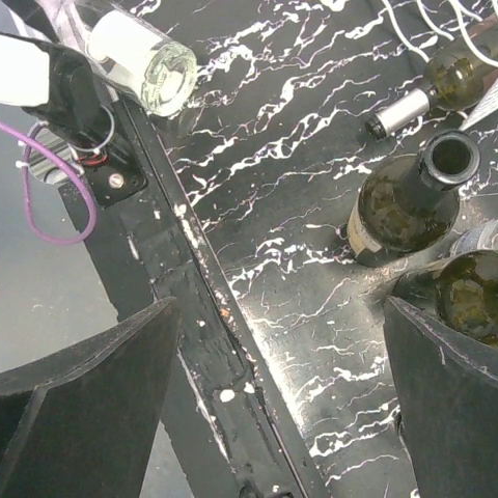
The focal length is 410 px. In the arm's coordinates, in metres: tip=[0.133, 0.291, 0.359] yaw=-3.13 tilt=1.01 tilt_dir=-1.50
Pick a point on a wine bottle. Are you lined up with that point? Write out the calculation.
Wine bottle: pixel (486, 295)
Where the gripper would land if lowered straight down: (309, 311)
Offset right in the picture ~ 0.121 m
Offset up in the picture ~ 0.010 m
Picture right, in the arm's axes = (cos(yaw), sin(yaw)) = (cos(-3.13), sin(-3.13)) = (-1.000, -0.012)
Picture up, in the arm's axes = (-sin(yaw), cos(yaw)) = (0.012, -1.000)
Move = offset right * picture right + offset up * picture up = 0.121 * (-1.000, -0.012) + 0.010 * (0.012, -1.000) = (-0.121, -0.011) m
Goal = tip + move = (0.133, 0.291) + (-0.121, -0.011) = (0.012, 0.280) m
Length of the move = sqrt((-0.121)**2 + (-0.011)**2) = 0.121 m
Lined up (within 0.02 m)? 0.121 >= 0.02, so no
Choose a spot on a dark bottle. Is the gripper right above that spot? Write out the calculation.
Dark bottle: pixel (407, 206)
Where the gripper would land if lowered straight down: (309, 311)
Offset right in the picture ~ 0.071 m
Offset up in the picture ~ 0.066 m
Picture right, in the arm's axes = (cos(yaw), sin(yaw)) = (cos(-3.13), sin(-3.13)) = (-1.000, -0.012)
Picture up, in the arm's axes = (-sin(yaw), cos(yaw)) = (0.012, -1.000)
Move = offset right * picture right + offset up * picture up = 0.071 * (-1.000, -0.012) + 0.066 * (0.012, -1.000) = (-0.070, -0.067) m
Goal = tip + move = (0.133, 0.291) + (-0.070, -0.067) = (0.063, 0.224) m
Length of the move = sqrt((-0.070)**2 + (-0.067)**2) = 0.097 m
Lined up (within 0.02 m)? 0.097 >= 0.02, so no
